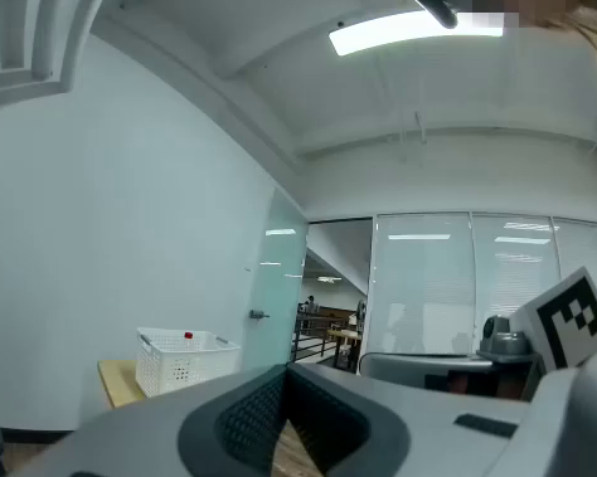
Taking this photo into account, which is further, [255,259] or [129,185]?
[255,259]

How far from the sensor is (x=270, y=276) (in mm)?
1931

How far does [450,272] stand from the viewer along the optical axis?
1.744 metres

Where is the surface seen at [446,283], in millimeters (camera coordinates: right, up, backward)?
(1589, -427, -1726)

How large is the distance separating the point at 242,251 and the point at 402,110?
2395mm

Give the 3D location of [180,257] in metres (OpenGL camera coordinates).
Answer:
(-0.801, -0.109, -1.157)

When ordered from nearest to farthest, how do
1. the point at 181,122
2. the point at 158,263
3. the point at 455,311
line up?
the point at 158,263, the point at 181,122, the point at 455,311

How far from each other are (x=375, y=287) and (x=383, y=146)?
1.988m

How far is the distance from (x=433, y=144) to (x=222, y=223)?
2830mm

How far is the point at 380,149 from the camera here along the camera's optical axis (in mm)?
2586

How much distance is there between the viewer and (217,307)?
1395 mm

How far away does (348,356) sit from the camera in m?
3.686

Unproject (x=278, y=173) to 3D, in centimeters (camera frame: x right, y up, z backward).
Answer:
(-25.9, 90.5, -258.9)

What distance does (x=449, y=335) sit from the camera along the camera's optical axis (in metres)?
1.536

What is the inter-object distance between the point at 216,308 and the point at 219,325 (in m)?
0.159

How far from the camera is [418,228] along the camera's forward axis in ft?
6.718

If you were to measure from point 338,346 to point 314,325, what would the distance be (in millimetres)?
925

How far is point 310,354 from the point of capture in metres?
3.633

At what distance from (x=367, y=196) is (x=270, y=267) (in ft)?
5.057

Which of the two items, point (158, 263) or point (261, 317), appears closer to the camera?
point (158, 263)

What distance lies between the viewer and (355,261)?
434.9 cm

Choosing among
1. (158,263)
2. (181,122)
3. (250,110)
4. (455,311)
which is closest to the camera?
(158,263)

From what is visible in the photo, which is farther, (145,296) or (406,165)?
(406,165)
